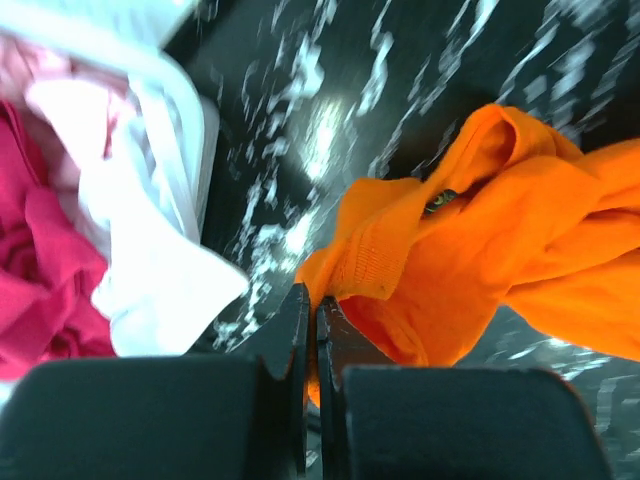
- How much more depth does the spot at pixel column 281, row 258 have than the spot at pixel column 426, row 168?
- Roughly 5.8 cm.
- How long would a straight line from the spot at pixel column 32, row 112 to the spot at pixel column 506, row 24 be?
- Roughly 35.5 cm.
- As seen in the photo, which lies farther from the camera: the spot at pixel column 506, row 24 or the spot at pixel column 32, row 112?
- The spot at pixel column 32, row 112.
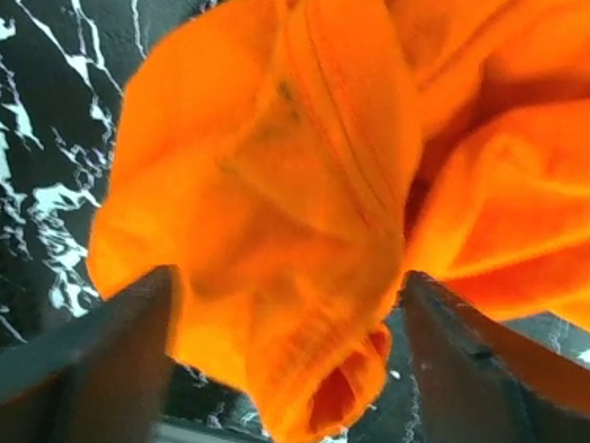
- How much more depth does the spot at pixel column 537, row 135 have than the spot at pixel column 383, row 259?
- Roughly 2.9 cm.
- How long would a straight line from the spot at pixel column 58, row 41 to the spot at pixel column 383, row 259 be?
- Roughly 16.1 cm.
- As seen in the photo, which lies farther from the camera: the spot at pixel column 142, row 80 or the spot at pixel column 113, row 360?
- The spot at pixel column 142, row 80.
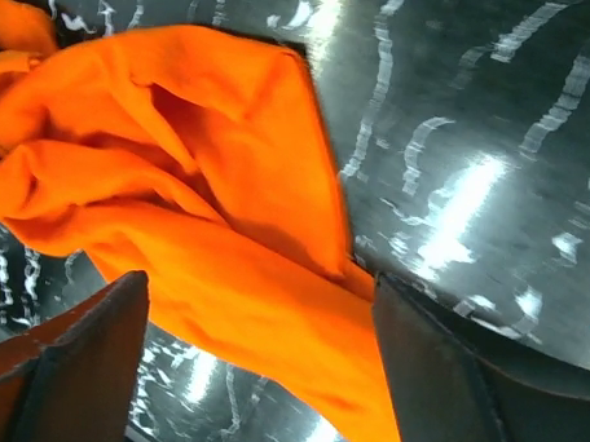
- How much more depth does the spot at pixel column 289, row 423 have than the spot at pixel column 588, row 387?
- Roughly 27.8 cm.
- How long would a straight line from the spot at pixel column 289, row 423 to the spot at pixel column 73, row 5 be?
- Roughly 29.7 cm.
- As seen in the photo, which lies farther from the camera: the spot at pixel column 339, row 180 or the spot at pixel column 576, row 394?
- The spot at pixel column 339, row 180.
